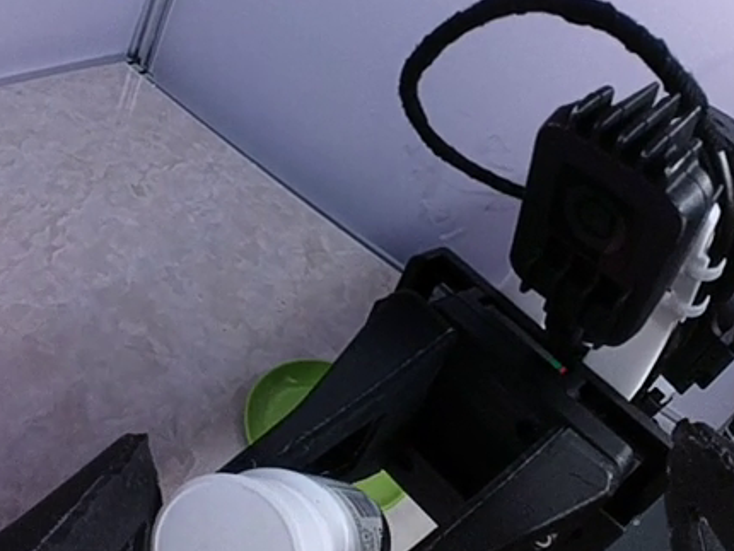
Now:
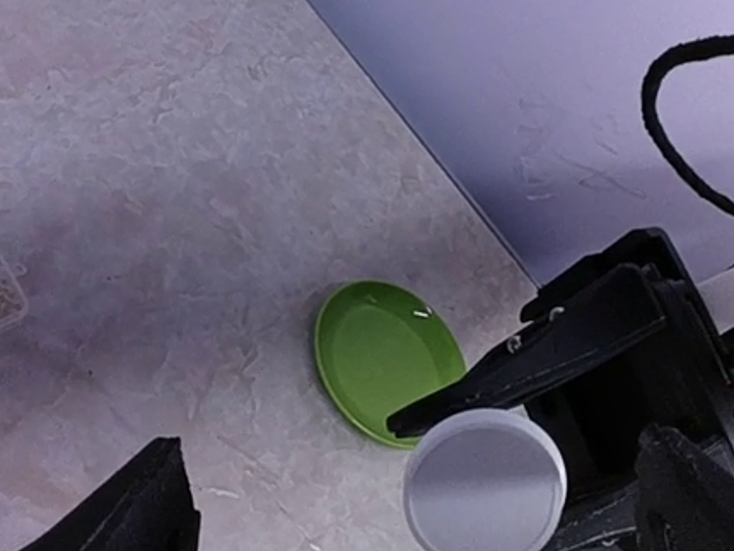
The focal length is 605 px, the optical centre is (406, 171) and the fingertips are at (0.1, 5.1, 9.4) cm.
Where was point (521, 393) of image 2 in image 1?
[317, 451]
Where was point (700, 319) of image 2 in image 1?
[509, 319]
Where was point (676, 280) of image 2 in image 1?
[467, 289]
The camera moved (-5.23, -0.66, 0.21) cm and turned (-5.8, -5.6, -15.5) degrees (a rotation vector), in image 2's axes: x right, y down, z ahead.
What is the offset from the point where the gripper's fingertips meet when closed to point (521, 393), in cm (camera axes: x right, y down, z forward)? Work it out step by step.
Same point in image 1: (317, 451)
Lens distortion: too large to triangulate
Depth by eye ≈ 13.6 cm
Right of the camera ≈ 2.7 cm
Down from the camera ≈ 5.3 cm
From the fingertips = (right, down, depth) - fingertips = (2.7, 5.3, 13.6) - (0.1, 5.1, 9.4) = (2.6, 0.2, 4.2) cm
Would closing now pinch that exact spot? no
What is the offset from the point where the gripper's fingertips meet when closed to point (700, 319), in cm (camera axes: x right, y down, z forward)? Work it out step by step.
Same point in image 1: (509, 319)
Lens distortion: too large to triangulate
Depth by eye ≈ 16.5 cm
Right of the camera ≈ 8.9 cm
Down from the camera ≈ 4.5 cm
From the fingertips = (right, down, depth) - fingertips = (8.9, 4.5, 16.5) - (0.1, 5.1, 9.4) = (8.8, -0.6, 7.1) cm
Would closing now pinch that exact spot? no
